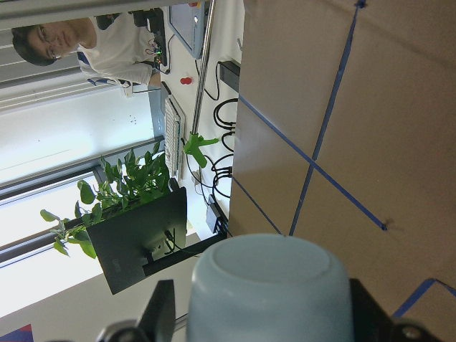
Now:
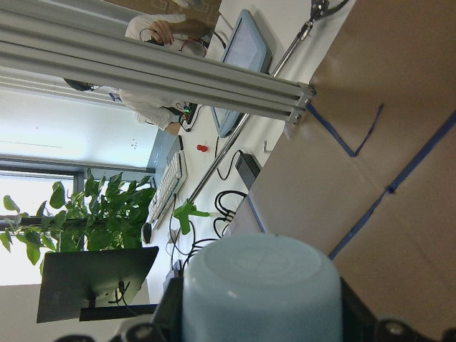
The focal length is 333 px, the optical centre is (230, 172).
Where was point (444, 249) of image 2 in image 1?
[429, 34]
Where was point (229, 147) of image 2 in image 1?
[206, 63]
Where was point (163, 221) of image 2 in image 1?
[183, 169]
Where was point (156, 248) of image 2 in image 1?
[183, 188]
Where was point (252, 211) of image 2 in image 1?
[248, 108]
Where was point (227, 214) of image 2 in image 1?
[231, 126]
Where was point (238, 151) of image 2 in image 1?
[218, 63]
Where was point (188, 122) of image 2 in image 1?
[165, 64]
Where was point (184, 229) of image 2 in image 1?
[202, 163]
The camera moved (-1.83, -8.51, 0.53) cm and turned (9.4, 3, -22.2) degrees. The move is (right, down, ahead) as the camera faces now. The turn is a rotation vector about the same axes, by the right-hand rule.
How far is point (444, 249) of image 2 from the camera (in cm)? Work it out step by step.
Match in image 1: (429, 34)
Lens distortion: small
Without the rotation = (429, 34) rotated by (-9.4, -3, 22.2) degrees = (425, 171)
Shift in y = 171 - 249 = -78 px
Pixels from centre = 171 - 172 = -1 px
Depth = (focal length * move down - pixels from centre * move ahead) / shift = (333 * (-8.51) - (-1) * 0.53) / (-78) = (-2833.83 - (-0.53)) / (-78) = -2833.3 / (-78) = 36.3 cm
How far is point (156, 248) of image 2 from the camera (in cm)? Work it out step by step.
Match in image 1: (183, 188)
Lens distortion: small
Without the rotation = (183, 188) rotated by (-9.4, -3, 22.2) degrees = (151, 220)
Shift in y = 220 - 248 = -28 px
Pixels from centre = 220 - 172 = 48 px
Depth = (focal length * move down - pixels from centre * move ahead) / shift = (333 * (-8.51) - 48 * 0.53) / (-28) = (-2833.83 - 25.44) / (-28) = -2859.27 / (-28) = 102.1 cm
